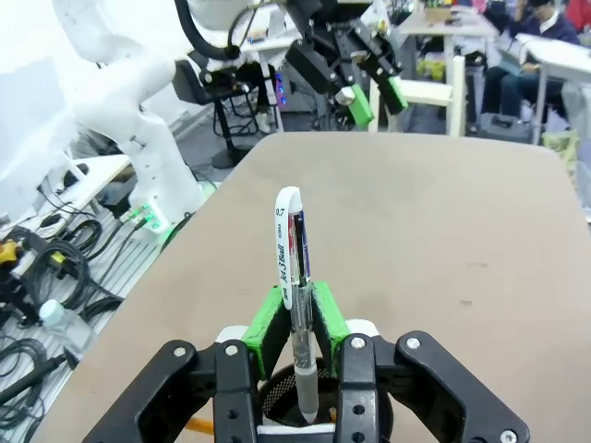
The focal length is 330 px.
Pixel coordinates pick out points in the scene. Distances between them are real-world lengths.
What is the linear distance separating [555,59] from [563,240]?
1355 mm

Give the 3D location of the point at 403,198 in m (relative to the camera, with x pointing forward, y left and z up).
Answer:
(0.452, -0.149, 0.042)

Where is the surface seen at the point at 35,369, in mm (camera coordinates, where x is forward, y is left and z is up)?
(461, 497, -268)

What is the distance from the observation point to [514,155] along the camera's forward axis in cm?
48.6

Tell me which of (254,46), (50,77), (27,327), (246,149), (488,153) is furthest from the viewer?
(246,149)

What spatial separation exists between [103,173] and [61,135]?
0.229 meters

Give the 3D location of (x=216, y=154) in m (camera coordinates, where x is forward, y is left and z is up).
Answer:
(2.691, 0.662, 0.618)

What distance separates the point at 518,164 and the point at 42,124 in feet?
4.068

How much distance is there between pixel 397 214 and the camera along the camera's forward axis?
16.98 inches

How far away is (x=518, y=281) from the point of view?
307 millimetres

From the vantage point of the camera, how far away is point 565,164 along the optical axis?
1552 millimetres

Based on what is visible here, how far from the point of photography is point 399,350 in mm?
95

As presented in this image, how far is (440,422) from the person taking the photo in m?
0.077

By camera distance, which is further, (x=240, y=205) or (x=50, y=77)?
(x=50, y=77)

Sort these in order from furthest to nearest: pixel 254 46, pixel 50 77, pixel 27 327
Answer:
pixel 254 46 → pixel 50 77 → pixel 27 327

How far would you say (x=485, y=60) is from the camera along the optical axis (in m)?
3.048

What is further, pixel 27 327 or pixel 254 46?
pixel 254 46

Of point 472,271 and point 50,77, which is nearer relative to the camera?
point 472,271

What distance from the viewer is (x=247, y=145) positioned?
2719 millimetres

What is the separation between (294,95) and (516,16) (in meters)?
2.267

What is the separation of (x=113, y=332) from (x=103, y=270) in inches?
14.49

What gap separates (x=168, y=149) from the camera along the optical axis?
25.79 inches

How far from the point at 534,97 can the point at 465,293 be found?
2407 millimetres
